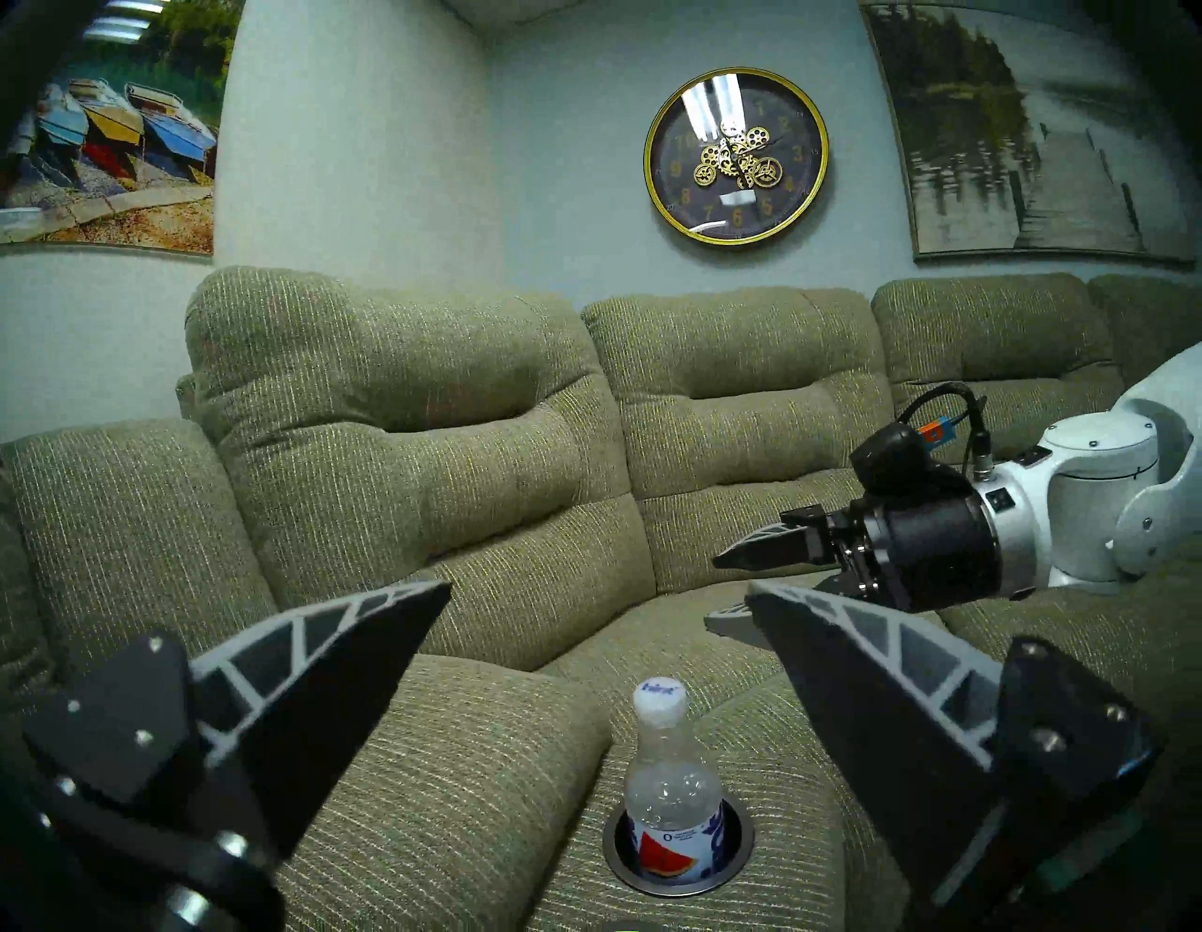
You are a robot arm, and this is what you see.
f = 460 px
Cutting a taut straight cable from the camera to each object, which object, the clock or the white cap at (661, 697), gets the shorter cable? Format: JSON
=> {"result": "the white cap"}
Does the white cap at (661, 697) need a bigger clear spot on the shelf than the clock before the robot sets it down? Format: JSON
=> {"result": "no"}
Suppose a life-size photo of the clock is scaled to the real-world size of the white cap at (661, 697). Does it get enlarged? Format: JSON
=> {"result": "no"}
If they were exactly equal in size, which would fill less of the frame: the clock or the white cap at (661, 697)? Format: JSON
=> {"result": "the clock"}
